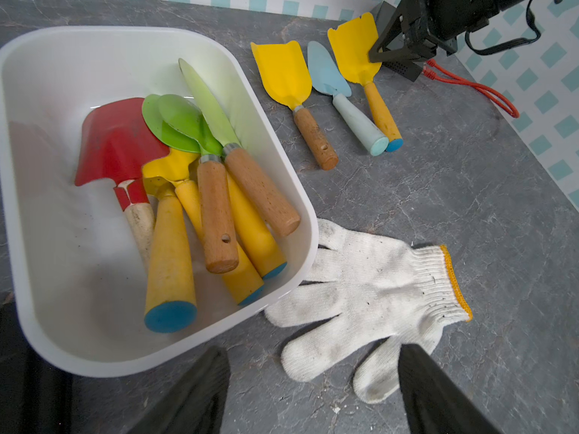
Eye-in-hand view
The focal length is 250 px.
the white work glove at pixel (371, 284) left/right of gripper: Right
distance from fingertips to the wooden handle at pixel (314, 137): 23.2 centimeters
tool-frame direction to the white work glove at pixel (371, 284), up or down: Down
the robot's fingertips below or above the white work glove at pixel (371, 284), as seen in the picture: Below
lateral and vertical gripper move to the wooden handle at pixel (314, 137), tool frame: Right 0.5 centimeters, up 3.6 centimeters
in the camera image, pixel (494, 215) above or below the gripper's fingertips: Above
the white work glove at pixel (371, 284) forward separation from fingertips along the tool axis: 12.9 centimeters
